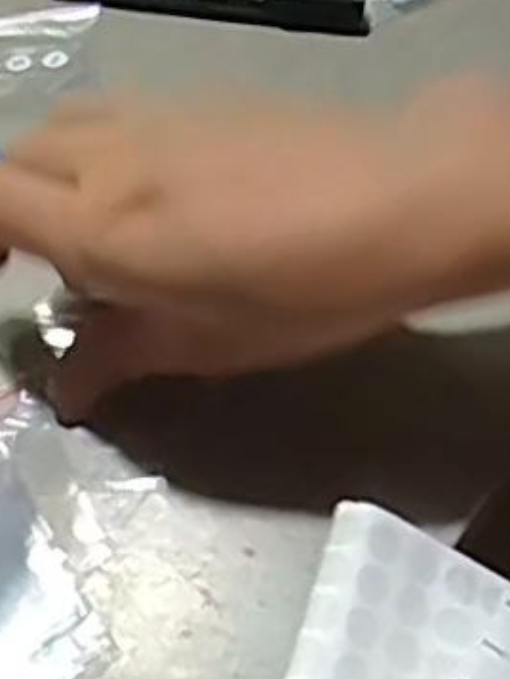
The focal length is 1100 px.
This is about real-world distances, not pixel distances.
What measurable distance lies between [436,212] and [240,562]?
0.365 ft

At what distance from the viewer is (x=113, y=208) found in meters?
0.278

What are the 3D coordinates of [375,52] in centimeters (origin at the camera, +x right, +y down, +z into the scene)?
(4.8, -11.3, 42.6)

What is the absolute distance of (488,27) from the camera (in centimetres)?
43.8

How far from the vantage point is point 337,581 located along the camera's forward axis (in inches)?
11.35

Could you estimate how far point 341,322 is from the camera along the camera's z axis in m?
0.291

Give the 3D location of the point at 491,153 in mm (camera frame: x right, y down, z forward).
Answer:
(59, -47, 277)

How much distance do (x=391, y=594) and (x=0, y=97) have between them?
24.6 centimetres

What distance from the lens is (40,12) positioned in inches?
17.70

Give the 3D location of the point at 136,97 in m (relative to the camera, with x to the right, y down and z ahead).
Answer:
(-0.033, -0.067, 0.297)

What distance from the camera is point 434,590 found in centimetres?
29.8

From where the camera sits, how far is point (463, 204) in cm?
27.7

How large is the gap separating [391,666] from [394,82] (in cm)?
22.3

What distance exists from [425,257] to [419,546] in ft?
0.252

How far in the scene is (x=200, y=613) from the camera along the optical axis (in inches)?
11.94

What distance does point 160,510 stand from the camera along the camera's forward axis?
321mm

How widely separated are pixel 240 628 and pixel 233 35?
0.779 feet
